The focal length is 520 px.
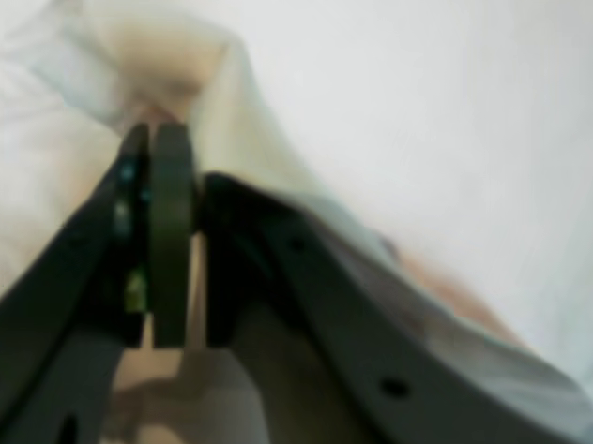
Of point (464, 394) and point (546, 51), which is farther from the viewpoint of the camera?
point (546, 51)

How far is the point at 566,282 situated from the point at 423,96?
0.250ft

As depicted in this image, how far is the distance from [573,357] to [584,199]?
0.051 m

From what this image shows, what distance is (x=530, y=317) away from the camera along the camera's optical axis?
19.0 cm

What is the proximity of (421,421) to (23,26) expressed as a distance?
18.9 cm

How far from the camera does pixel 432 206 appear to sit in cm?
18.8

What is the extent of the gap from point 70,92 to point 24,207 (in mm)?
49

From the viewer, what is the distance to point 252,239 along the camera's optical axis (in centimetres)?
9.0

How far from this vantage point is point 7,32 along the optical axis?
0.176 m

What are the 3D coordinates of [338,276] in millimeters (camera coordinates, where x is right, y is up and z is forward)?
(6, -8, 81)

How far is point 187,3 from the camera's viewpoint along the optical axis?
177 mm

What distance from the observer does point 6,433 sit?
1.88 inches

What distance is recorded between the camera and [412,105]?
0.607ft

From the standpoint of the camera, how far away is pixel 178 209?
0.090 meters

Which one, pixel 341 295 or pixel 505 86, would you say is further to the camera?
pixel 505 86

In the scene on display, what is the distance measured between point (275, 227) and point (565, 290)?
13.4cm

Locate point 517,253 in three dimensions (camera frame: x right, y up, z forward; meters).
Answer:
(0.070, -0.010, 0.189)

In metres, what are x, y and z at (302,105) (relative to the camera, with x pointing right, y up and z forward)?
(0.001, 0.041, 0.183)

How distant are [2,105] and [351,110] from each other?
0.428 feet

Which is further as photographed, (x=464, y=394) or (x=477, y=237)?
(x=477, y=237)

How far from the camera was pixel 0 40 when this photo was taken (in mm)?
176
